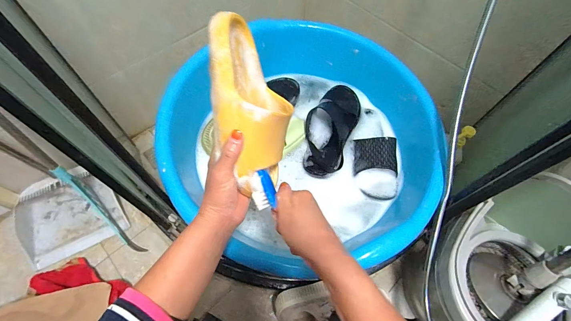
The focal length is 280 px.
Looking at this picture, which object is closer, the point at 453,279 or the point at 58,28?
the point at 453,279

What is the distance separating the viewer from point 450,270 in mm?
549

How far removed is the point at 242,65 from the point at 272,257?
30.6 centimetres

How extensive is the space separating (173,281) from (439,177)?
489mm

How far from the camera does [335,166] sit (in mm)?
638

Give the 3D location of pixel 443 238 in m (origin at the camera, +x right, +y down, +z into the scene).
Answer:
(0.360, 0.178, 0.631)

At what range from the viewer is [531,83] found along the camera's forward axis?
636 mm

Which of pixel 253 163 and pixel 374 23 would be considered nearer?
pixel 253 163

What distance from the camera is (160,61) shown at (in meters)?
0.84

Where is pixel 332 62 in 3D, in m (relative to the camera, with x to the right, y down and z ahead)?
(0.126, -0.264, 0.742)

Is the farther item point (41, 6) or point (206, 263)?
point (41, 6)

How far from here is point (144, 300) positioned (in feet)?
0.92

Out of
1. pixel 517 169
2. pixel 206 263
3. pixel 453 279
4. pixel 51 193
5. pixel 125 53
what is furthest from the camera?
pixel 51 193

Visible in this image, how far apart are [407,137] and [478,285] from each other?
1.121 feet

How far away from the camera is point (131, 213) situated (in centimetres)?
86.2

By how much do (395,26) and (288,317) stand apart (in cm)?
88.3

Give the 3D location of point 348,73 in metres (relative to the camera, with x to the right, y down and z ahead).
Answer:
(0.169, -0.236, 0.746)

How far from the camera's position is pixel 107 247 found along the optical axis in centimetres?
79.6

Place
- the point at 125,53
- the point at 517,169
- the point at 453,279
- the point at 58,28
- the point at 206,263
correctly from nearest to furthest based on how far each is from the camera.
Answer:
the point at 206,263 → the point at 517,169 → the point at 453,279 → the point at 58,28 → the point at 125,53

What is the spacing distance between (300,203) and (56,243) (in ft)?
2.73

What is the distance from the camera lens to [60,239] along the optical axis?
2.601 ft

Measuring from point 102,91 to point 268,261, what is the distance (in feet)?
2.26

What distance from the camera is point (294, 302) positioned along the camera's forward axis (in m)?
0.66
